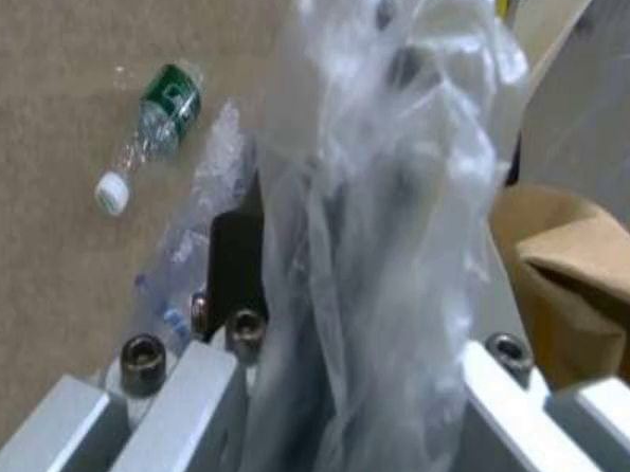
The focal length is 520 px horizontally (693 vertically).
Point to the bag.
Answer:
[378, 173]

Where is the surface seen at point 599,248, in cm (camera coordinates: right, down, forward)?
(5.8, 0.2, 11.5)

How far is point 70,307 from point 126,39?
29.3cm

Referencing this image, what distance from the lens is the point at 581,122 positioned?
0.19m

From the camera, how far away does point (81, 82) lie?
57.9cm

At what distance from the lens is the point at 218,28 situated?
2.343 ft

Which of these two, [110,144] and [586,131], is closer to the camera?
[586,131]

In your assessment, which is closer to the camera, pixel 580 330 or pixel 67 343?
pixel 580 330

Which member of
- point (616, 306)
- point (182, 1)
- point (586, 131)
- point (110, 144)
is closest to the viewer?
point (616, 306)

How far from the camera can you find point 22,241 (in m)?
0.47

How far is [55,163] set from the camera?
0.52m

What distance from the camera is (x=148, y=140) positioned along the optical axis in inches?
21.70

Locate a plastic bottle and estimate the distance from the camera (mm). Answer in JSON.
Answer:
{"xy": [153, 130], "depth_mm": 548}

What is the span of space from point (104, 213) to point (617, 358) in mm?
503

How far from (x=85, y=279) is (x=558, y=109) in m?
0.43

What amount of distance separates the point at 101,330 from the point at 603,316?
45.2 centimetres

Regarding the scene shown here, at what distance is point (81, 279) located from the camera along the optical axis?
486 millimetres

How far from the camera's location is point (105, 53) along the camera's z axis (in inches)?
24.07

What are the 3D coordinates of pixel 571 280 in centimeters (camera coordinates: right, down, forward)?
(5.1, 0.7, 11.3)
